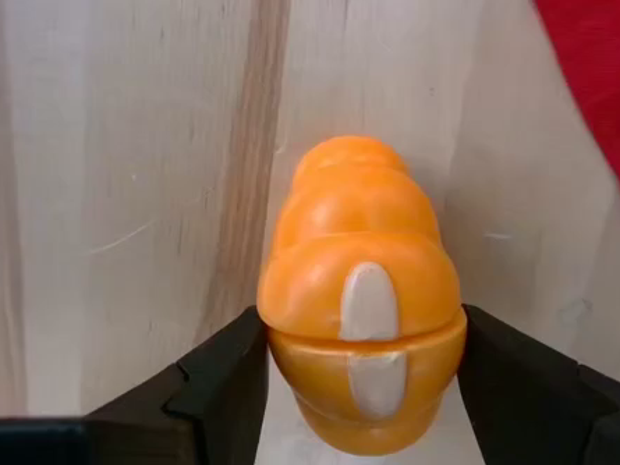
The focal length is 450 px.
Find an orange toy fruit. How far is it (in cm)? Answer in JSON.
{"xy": [358, 288], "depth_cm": 8.1}
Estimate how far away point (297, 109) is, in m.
0.106
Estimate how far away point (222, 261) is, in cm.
11.4
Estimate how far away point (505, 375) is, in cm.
8.1
